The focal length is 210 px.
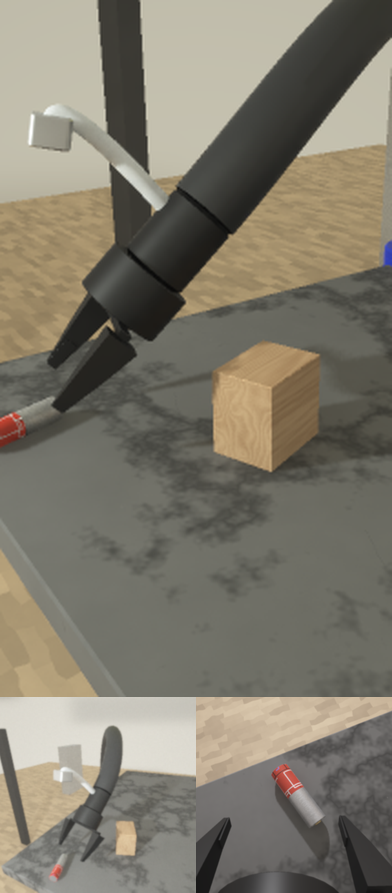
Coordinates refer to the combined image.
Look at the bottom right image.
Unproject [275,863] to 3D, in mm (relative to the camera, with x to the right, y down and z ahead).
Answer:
(-19, 72, 215)

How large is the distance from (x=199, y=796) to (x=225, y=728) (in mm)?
1091

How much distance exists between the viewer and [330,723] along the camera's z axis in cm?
115.6

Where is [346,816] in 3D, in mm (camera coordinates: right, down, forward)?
(56, 23, 218)

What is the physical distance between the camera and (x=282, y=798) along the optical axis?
0.229 m

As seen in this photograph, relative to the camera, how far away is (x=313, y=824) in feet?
0.658

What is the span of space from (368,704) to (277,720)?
0.528 meters

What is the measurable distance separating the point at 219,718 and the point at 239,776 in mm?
1147

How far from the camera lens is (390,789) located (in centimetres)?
21.9

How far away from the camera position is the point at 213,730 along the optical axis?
1221 mm

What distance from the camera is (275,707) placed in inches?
47.69

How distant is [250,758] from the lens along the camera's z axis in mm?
1161

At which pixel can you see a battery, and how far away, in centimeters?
[298,795], 20.6 centimeters

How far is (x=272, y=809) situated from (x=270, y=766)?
0.050 meters

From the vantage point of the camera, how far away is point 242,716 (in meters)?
1.221
